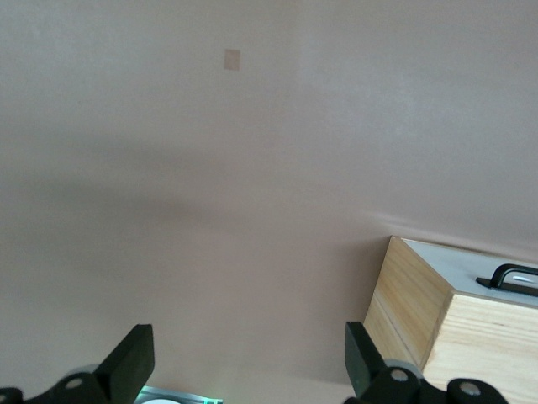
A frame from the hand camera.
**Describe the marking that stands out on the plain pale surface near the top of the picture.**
There is a small, faint pinkish-beige square on it.

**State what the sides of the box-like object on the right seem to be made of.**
They seem to be made of light-coloured wood.

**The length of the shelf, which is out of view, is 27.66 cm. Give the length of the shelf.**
27.66 cm

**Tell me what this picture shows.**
Two black gripper fingers reach in at the bottom of a view of a plain pale surface, with a light wooden box that has a black handle at the right and part of a greenish-edged object at the bottom.

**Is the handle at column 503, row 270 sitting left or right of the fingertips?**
Compared with the jaws, the handle at column 503, row 270 is off to the right.

